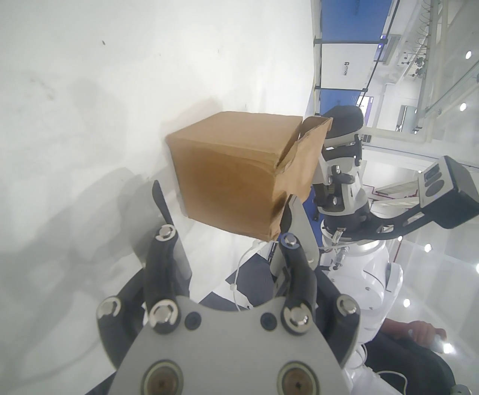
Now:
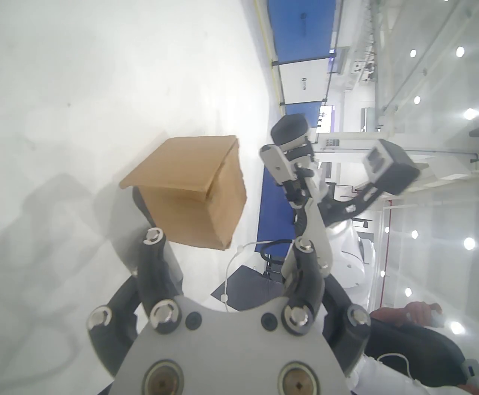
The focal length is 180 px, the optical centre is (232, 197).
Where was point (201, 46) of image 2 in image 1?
[262, 4]
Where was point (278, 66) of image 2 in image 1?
[321, 45]
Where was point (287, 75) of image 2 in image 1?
[329, 56]
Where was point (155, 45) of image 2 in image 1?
out of view
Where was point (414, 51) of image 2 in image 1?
[469, 52]
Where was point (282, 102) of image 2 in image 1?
[317, 86]
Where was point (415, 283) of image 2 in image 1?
[416, 296]
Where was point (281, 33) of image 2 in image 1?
[330, 8]
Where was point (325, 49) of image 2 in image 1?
[376, 34]
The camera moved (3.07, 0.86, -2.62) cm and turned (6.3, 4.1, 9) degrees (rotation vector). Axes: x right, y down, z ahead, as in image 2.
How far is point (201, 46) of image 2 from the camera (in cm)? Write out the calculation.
Match in image 1: (262, 4)
Lens distortion: too large to triangulate
Estimated depth ≈ 24.1 cm
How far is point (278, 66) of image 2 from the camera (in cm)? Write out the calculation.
Match in image 1: (321, 45)
Lens distortion: too large to triangulate
Estimated depth ≈ 351.5 cm
